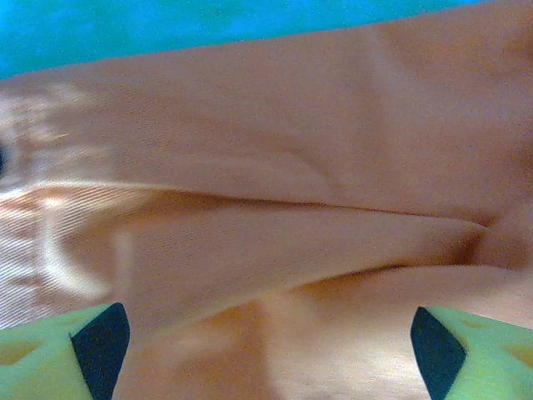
Give the along-axis distance from the fingertip plane to the trousers at column 275, row 209.
a. 190 millimetres
b. 97 millimetres
c. 50 millimetres
b
Exercise: find the lateral displacement from the fingertips to the trousers at column 275, row 209. I need it in mm.
Right by 2 millimetres
